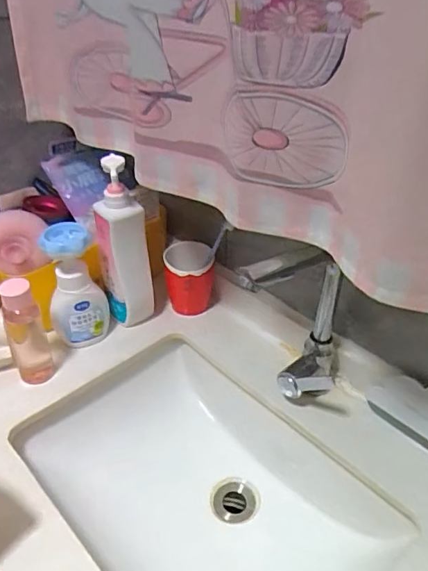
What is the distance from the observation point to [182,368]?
790 mm

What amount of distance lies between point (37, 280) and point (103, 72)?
0.310m

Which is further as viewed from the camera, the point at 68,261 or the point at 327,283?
the point at 68,261

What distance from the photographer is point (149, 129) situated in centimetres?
54.6

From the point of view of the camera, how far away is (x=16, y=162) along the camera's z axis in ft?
2.807

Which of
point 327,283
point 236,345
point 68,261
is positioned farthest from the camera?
point 236,345

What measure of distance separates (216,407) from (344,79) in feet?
1.731

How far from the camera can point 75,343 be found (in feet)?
2.451

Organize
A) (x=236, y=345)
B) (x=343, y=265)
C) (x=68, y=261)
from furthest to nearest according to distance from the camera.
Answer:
(x=236, y=345), (x=68, y=261), (x=343, y=265)

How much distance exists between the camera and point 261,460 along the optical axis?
74.7 centimetres

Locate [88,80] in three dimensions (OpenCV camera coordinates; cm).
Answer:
(-16.0, -26.0, 62.8)

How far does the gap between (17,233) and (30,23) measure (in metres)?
0.302

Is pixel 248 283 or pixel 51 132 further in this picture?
pixel 51 132

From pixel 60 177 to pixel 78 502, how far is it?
1.754ft

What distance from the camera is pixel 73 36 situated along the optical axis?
2.046 ft

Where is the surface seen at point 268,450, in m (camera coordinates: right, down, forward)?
(0.082, 0.250, 0.751)

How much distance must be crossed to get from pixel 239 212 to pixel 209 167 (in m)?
0.063

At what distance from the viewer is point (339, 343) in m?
0.700

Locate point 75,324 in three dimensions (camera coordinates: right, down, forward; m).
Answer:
(-0.206, 0.058, 0.734)

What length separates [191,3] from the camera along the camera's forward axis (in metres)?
0.447

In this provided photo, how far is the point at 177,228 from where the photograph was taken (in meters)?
0.909

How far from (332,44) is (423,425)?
1.540 ft
